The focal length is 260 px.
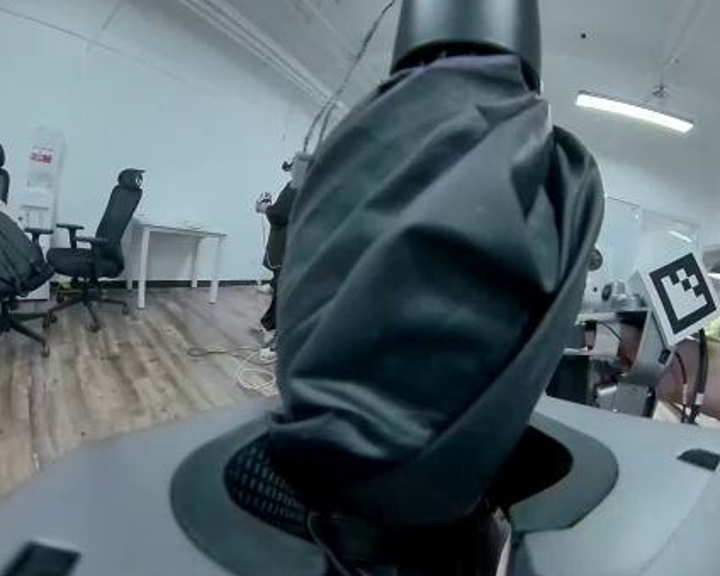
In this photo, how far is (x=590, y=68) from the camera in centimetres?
166.5

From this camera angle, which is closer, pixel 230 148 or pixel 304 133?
pixel 230 148

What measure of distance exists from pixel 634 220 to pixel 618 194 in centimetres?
41.9

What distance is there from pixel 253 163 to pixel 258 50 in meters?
1.414

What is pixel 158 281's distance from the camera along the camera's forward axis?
262.0 centimetres

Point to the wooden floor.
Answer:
[55, 384]

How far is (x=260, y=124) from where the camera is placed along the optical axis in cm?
297.7

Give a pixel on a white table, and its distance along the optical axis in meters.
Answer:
(175,226), 2.362 meters

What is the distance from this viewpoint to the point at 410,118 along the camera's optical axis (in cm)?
7.1

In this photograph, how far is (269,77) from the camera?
9.013ft

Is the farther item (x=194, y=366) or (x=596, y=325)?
(x=194, y=366)

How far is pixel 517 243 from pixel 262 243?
395.4 cm

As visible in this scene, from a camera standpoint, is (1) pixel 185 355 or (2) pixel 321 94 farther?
(2) pixel 321 94

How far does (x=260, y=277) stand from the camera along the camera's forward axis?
384.2cm

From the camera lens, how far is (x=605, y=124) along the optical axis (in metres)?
2.216

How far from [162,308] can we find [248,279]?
149.2 cm

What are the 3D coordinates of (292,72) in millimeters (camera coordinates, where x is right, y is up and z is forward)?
(-923, 2652, 2579)

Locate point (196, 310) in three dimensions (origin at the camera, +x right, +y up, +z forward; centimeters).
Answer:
(-167.5, -24.0, 245.8)

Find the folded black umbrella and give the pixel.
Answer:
(428, 265)

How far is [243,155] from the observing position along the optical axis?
2.964m
